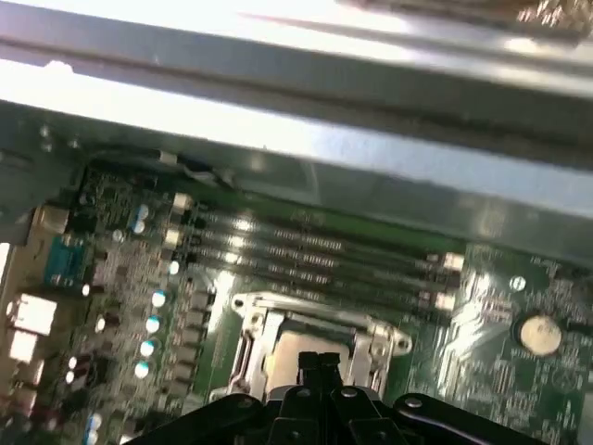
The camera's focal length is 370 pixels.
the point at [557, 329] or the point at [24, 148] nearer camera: point at [24, 148]
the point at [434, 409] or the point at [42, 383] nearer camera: point at [434, 409]
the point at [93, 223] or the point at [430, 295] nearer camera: point at [430, 295]
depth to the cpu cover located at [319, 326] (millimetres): 201
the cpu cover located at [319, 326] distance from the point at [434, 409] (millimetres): 101
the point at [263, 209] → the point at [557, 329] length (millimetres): 168
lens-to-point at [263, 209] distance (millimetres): 213
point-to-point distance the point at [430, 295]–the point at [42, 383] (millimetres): 222
